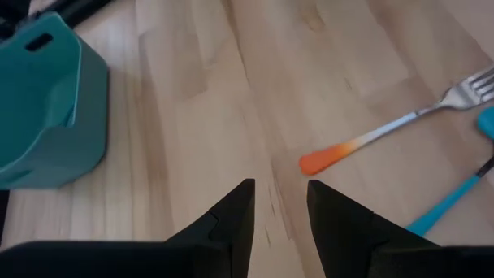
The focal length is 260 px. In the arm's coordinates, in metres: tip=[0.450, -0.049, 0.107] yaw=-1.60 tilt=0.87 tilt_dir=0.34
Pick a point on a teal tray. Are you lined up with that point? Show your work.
Teal tray: pixel (53, 68)
Where the gripper would land if lowered straight down: (331, 230)
Gap right in the picture: about -0.363 m
Gap up in the picture: about 0.242 m
Picture right, in the arm's axes = (cos(yaw), sin(yaw)) = (cos(-1.60), sin(-1.60)) = (-0.029, -1.000)
Picture up, in the arm's axes = (-sin(yaw), cos(yaw)) = (1.000, -0.029)
Move = gap right * picture right + gap up * picture up = -0.363 * (-0.029, -1.000) + 0.242 * (1.000, -0.029) = (0.253, 0.356) m
New position = tip + move = (0.450, -0.049) + (0.253, 0.356) = (0.703, 0.307) m
Distance to move = sqrt(0.253^2 + 0.356^2) = 0.437 m
Lined up (within 0.02 m)? 0.437 >= 0.02, so no
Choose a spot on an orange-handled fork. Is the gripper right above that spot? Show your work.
Orange-handled fork: pixel (479, 89)
Where the gripper would land if lowered straight down: (331, 230)
Gap right in the picture: about 0.117 m
Gap up in the picture: about 0.089 m
Picture right, in the arm's axes = (cos(yaw), sin(yaw)) = (cos(-1.60), sin(-1.60)) = (-0.029, -1.000)
Picture up, in the arm's axes = (-sin(yaw), cos(yaw)) = (1.000, -0.029)
Move = gap right * picture right + gap up * picture up = 0.117 * (-0.029, -1.000) + 0.089 * (1.000, -0.029) = (0.086, -0.120) m
New position = tip + move = (0.450, -0.049) + (0.086, -0.120) = (0.536, -0.169) m
Distance to move = sqrt(0.086^2 + (-0.120)^2) = 0.148 m
Lined up (within 0.02 m)? 0.148 >= 0.02, so no
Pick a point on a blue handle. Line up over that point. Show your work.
Blue handle: pixel (423, 223)
Where the gripper would land if lowered straight down: (331, 230)
Gap right in the picture: about 0.061 m
Gap up in the picture: about 0.000 m
Picture right, in the arm's axes = (cos(yaw), sin(yaw)) = (cos(-1.60), sin(-1.60)) = (-0.029, -1.000)
Picture up, in the arm's axes = (-sin(yaw), cos(yaw)) = (1.000, -0.029)
Move = gap right * picture right + gap up * picture up = 0.061 * (-0.029, -1.000) + 0.000 * (1.000, -0.029) = (-0.002, -0.061) m
New position = tip + move = (0.450, -0.049) + (-0.002, -0.061) = (0.448, -0.110) m
Distance to move = sqrt((-0.002)^2 + (-0.061)^2) = 0.061 m
Lined up before moving (within 0.02 m)? 0.061 >= 0.02, so no
